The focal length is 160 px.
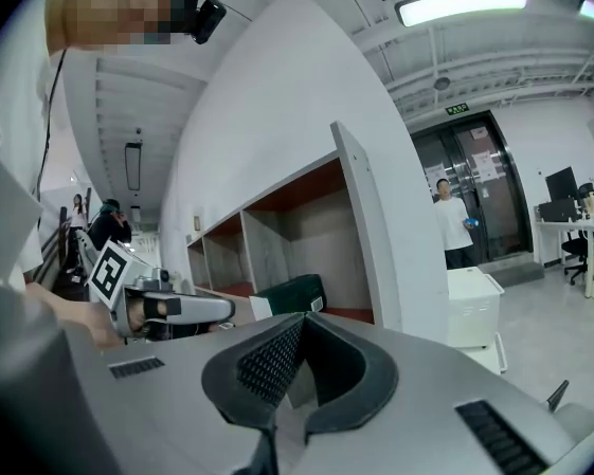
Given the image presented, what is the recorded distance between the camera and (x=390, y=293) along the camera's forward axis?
210 millimetres

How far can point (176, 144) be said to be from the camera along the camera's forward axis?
6.524ft

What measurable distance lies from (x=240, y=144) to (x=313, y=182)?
0.520m

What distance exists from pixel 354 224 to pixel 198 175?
1148 millimetres

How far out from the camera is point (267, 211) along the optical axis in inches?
15.93

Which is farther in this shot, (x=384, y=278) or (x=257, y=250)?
(x=257, y=250)

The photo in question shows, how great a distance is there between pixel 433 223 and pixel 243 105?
0.858 meters

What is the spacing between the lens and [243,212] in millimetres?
353

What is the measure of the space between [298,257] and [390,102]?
427 millimetres

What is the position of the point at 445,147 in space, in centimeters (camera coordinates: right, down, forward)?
(239.6, -147.3, 175.6)

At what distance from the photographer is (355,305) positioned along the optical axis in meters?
0.329

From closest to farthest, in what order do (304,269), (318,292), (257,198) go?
(257,198), (318,292), (304,269)

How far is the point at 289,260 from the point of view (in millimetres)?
430

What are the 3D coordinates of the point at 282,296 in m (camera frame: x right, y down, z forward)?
(-0.029, 0.113, 0.296)

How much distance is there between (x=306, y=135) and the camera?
1.236 feet

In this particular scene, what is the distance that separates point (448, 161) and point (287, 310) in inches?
123.96

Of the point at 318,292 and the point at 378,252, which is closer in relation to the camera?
the point at 378,252

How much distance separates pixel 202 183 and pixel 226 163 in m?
0.361

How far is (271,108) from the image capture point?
1.527 feet

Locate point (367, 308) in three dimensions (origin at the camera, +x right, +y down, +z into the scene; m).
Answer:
(0.150, 0.155, 0.309)

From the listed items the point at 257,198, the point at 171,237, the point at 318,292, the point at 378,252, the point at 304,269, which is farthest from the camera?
the point at 171,237

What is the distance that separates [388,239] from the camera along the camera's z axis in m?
0.260

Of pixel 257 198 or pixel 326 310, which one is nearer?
pixel 257 198
